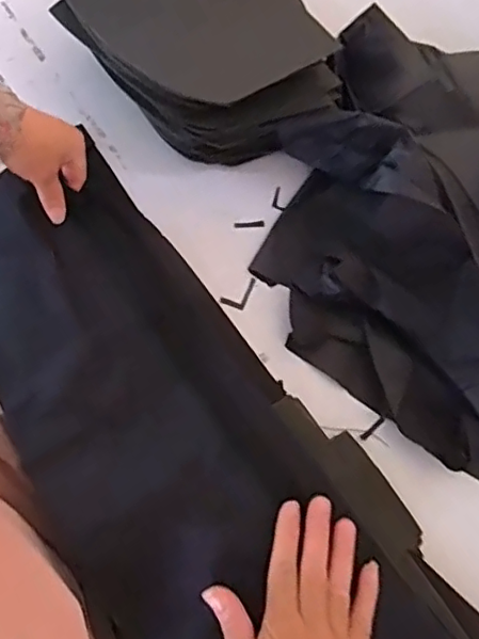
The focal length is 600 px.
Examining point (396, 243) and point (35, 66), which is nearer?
point (396, 243)

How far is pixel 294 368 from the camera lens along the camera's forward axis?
1.802 ft

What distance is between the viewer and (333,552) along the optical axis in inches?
18.62

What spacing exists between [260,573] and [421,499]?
14.7 cm

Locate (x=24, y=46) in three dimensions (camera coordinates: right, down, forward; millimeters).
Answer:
(-238, -301, 614)

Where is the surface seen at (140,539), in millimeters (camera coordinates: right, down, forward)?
(-78, 164, 485)

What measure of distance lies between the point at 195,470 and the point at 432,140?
1.196ft

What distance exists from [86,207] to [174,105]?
0.127 metres

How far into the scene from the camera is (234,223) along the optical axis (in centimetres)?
58.1

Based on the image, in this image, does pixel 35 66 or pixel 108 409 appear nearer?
pixel 108 409

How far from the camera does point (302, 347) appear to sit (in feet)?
1.808

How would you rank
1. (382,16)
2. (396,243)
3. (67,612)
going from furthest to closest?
(382,16)
(396,243)
(67,612)

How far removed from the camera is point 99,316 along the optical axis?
535 mm

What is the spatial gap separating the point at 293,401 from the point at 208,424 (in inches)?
3.05

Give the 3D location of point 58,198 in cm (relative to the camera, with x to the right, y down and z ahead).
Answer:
(-16.7, -11.1, 53.3)

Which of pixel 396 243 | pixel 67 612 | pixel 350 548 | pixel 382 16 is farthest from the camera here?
pixel 382 16

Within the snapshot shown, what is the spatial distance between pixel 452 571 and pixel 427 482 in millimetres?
63

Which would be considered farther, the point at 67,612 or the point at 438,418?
the point at 438,418

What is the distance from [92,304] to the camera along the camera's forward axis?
538 millimetres

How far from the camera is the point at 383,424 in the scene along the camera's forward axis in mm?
543

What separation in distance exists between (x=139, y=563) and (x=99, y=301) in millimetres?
212

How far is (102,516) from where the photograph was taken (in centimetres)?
49.0

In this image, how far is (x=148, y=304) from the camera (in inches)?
21.03
